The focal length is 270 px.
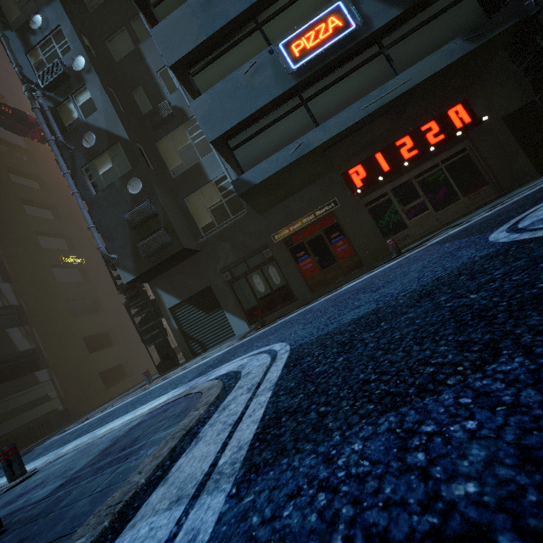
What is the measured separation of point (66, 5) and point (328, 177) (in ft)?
46.2

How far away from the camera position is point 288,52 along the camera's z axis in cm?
812

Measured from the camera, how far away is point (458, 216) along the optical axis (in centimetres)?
1002

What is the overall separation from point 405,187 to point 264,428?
37.4ft

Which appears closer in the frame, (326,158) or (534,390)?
(534,390)

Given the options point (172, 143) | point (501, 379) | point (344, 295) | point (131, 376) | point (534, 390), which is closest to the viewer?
point (534, 390)

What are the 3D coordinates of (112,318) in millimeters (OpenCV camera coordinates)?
(-13788, 4081, 23531)

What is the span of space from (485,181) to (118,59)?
16987 mm

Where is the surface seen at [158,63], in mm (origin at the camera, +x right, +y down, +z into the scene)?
(-5172, -9512, 12398)

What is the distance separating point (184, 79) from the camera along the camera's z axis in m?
9.69

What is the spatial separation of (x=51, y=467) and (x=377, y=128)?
39.7 feet

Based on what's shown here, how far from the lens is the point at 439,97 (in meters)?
9.24

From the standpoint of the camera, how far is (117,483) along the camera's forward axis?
2.04 metres

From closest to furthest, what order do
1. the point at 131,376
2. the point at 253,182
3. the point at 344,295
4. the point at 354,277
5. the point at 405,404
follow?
the point at 405,404
the point at 344,295
the point at 253,182
the point at 354,277
the point at 131,376

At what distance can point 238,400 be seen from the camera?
247 centimetres

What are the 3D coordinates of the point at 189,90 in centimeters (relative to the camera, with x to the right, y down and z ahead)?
(-308, -681, 1021)

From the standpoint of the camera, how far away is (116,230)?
36.2 feet

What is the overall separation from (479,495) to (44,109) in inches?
632

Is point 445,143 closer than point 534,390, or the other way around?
point 534,390

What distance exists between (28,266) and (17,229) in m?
3.14

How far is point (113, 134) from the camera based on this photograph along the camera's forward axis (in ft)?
36.4

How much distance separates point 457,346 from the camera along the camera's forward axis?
1.40 metres

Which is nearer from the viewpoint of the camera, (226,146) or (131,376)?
(226,146)
